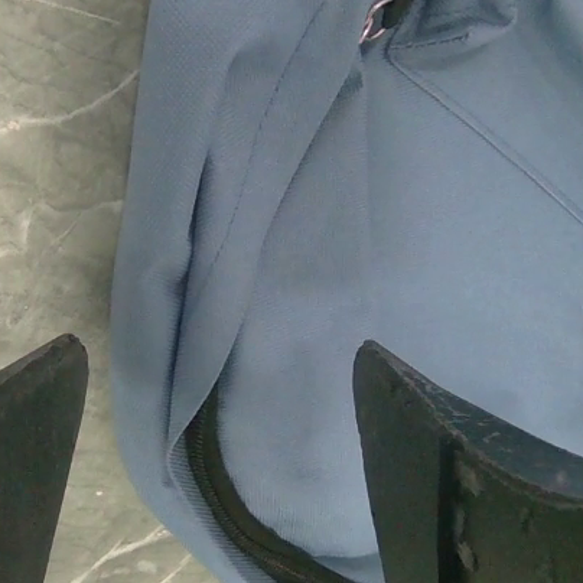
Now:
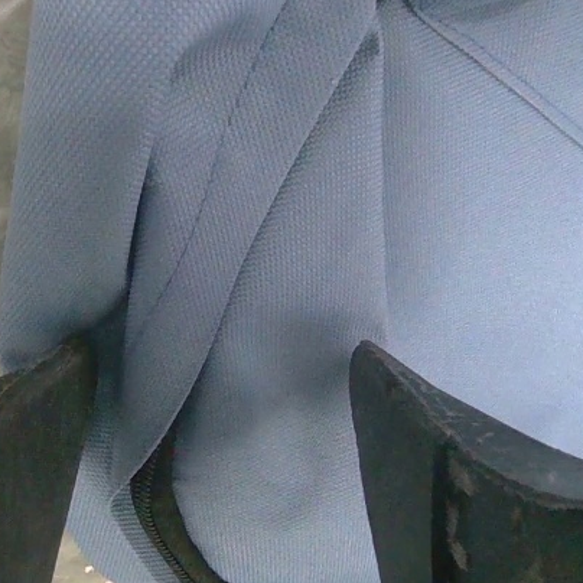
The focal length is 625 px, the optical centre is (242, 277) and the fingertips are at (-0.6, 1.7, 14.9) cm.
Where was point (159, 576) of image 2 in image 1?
[204, 518]
